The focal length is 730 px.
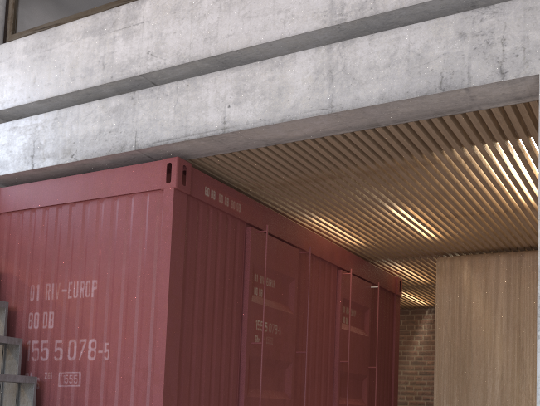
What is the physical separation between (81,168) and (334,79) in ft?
7.23

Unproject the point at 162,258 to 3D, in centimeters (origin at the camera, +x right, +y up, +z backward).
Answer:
(-75, -38, -511)

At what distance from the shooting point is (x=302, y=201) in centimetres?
644

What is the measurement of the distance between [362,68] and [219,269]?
6.29ft

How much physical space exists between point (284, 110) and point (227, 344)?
6.30ft

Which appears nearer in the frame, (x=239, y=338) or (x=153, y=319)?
(x=153, y=319)

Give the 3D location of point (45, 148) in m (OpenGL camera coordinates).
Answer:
(-1.76, 0.42, -5.83)

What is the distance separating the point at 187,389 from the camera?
511cm

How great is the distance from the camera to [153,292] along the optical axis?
5.11 meters

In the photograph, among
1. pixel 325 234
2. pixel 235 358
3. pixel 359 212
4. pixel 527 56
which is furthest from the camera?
pixel 325 234

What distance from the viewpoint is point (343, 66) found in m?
4.68

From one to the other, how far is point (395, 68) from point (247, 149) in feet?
4.05

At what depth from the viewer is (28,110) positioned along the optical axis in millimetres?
6185

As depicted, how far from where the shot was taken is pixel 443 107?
4.51m

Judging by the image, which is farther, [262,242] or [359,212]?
[359,212]

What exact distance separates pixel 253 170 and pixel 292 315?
1565 mm

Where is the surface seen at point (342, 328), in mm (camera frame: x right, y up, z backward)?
(760, -1299, -7563)

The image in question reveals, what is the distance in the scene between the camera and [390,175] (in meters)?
5.80

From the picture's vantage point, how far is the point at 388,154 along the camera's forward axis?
5.37m

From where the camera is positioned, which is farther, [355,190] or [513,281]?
[513,281]

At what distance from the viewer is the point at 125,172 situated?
5487 mm

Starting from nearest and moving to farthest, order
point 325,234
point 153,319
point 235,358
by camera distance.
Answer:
point 153,319, point 235,358, point 325,234

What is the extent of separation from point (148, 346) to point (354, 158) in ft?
6.53
